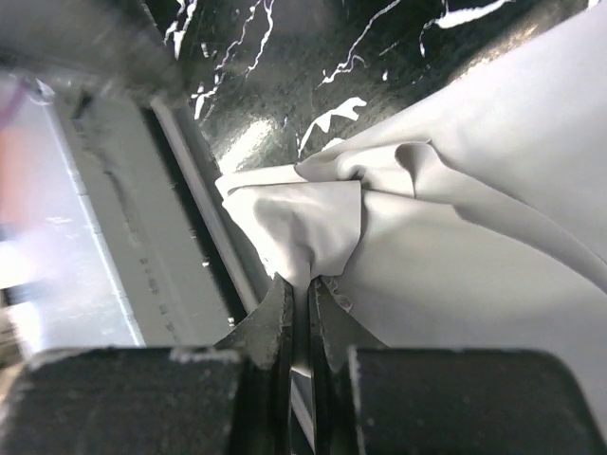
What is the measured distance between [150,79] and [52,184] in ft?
1.134

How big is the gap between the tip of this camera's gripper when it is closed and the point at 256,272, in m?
0.051

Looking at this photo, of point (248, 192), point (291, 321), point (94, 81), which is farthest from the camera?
point (248, 192)

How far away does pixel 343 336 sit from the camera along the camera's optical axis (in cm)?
8.3

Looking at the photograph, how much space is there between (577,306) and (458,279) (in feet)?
0.103

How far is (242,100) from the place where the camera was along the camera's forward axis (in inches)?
6.68

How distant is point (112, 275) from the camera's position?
0.294 meters

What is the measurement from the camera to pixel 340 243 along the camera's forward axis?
13.1 centimetres

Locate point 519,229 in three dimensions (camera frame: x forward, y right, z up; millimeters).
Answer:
(105, 60, 0)

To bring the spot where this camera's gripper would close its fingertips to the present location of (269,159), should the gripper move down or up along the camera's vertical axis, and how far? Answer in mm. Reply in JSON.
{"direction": "up", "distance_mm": 51}

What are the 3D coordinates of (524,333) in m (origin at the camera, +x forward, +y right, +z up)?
(0.109, 0.064, -0.030)

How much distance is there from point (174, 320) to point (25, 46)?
194mm

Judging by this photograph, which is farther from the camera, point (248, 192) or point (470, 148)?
point (248, 192)

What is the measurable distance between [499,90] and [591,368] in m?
0.081

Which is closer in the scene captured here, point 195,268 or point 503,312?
point 503,312

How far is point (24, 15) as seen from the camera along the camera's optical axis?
68 millimetres

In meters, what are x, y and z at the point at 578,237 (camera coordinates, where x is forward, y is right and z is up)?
(0.097, 0.072, -0.002)

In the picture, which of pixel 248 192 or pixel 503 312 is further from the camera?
pixel 248 192

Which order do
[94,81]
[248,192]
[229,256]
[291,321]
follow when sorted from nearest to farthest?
[94,81]
[291,321]
[248,192]
[229,256]

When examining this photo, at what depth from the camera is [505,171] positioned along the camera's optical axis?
0.106m

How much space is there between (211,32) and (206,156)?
65mm

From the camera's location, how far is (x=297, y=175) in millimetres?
131

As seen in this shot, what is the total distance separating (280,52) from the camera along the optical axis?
0.494 feet

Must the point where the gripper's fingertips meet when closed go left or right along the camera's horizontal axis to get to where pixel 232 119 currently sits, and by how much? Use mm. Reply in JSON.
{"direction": "left", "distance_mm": 34}

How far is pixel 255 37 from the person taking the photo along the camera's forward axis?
15.8cm

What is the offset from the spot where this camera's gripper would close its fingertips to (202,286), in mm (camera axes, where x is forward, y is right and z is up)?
(67, -59, -13)

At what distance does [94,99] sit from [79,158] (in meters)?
0.057
